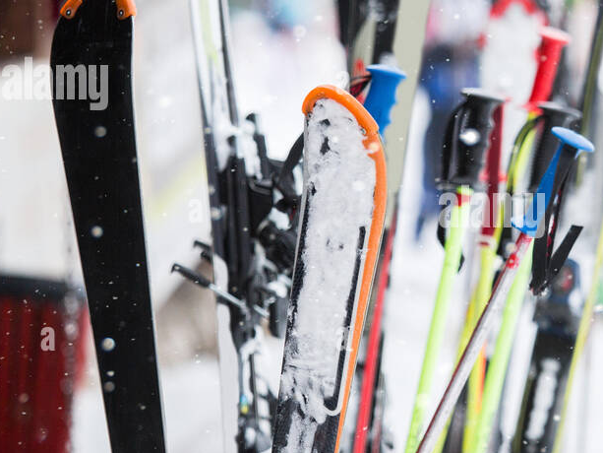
Input: What is the longest dimension of the ski pole grip located at x=552, y=179?
Output: 0.16 meters.
Input: How far is the snow-covered ski located at x=236, y=234 from me, looking through this camera?
Output: 2.22 meters.
Input: Estimate how far from the lens the ski pole grip located at x=552, y=179 is.
Output: 2.15 meters.
